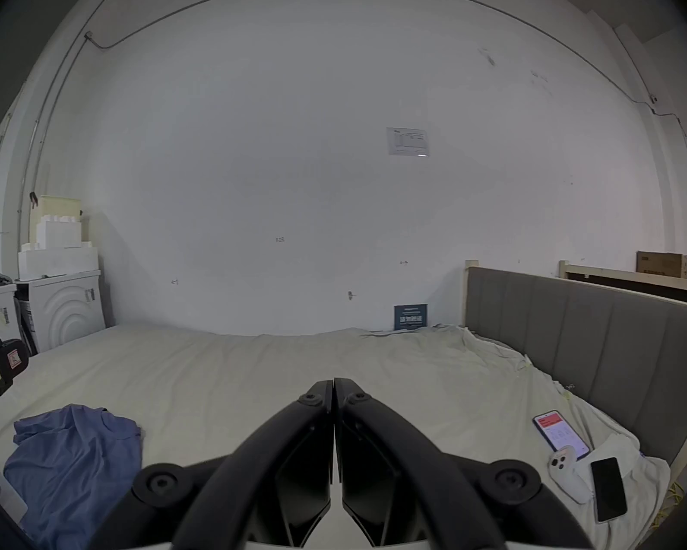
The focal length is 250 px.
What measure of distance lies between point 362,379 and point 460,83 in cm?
168.6

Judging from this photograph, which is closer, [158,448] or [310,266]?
[158,448]

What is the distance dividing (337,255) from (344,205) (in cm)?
24.5

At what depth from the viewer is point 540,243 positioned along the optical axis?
120.5cm

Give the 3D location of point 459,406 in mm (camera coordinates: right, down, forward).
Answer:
(287, 324, 507)

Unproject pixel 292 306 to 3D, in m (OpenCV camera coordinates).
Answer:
(-0.255, 0.159, 1.194)

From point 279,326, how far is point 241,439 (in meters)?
0.791

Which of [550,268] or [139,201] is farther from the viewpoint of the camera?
[550,268]

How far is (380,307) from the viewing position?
3.964 feet

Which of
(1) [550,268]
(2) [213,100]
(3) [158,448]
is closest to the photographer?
(3) [158,448]

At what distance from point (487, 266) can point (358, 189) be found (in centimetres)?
81.4

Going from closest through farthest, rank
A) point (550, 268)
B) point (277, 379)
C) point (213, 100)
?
point (277, 379)
point (213, 100)
point (550, 268)

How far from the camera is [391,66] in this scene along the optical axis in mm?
1079

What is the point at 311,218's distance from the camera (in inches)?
45.68

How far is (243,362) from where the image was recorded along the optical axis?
2.636 feet

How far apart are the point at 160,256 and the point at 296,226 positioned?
0.826 meters

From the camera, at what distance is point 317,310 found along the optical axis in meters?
1.200

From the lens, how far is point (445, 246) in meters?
1.191

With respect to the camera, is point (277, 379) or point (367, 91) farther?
point (367, 91)

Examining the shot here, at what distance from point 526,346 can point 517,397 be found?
23.4cm

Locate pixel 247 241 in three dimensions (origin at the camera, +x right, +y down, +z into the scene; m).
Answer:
(-0.479, -0.169, 1.161)

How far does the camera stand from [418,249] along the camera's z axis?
1.188m

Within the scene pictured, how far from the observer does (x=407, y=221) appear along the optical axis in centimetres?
117.4
